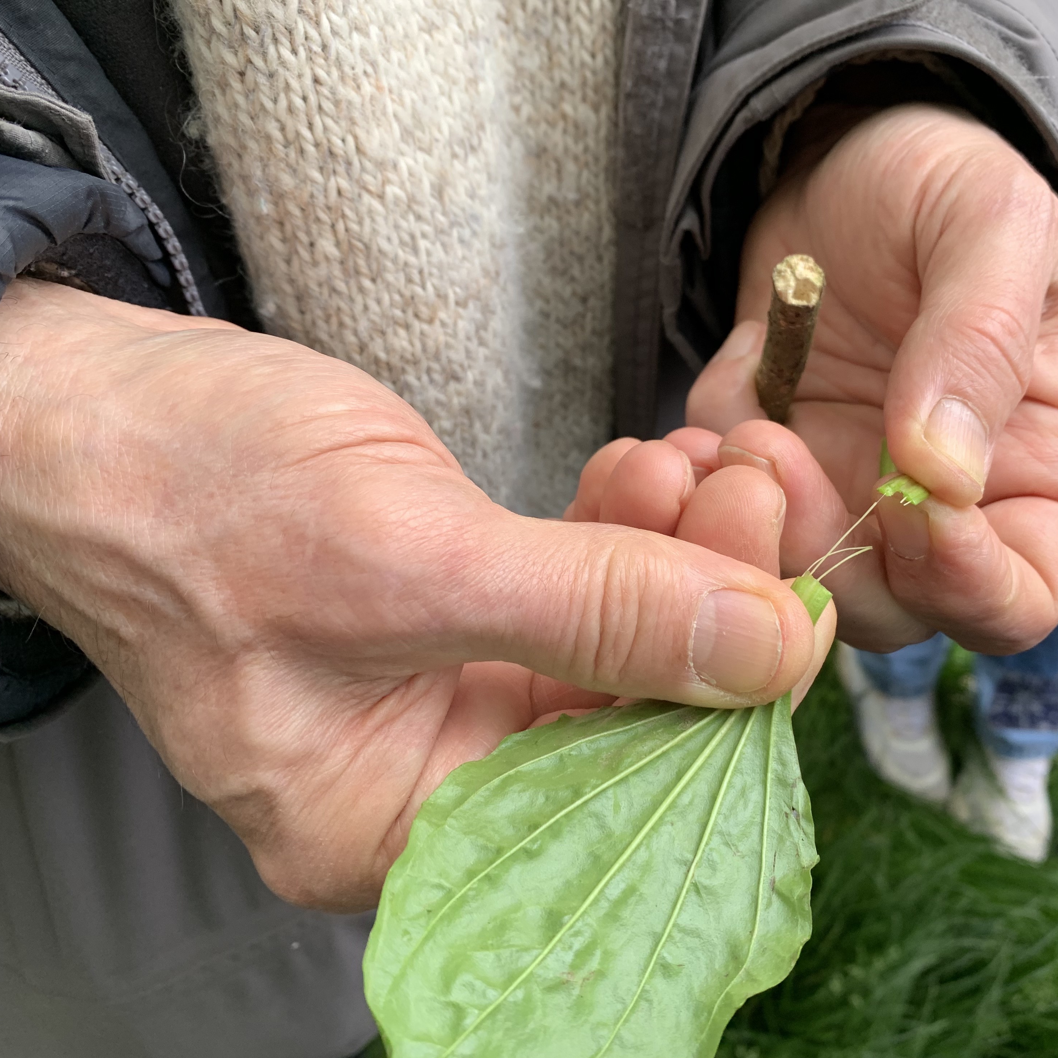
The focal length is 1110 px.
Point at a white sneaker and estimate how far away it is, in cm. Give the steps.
Position in the image: (898, 734)
Endpoints: (838, 649), (944, 798)
Size in the image = √((944 - 838)² + (798 - 649)²) = 183 px
Real size ≈ 23.9 cm
Depth = focal length × real size / size in the image = 1110 × 23.9 / 183 = 145.0 cm
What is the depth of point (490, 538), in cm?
57.7
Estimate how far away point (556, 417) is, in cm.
92.8
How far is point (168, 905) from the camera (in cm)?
73.1
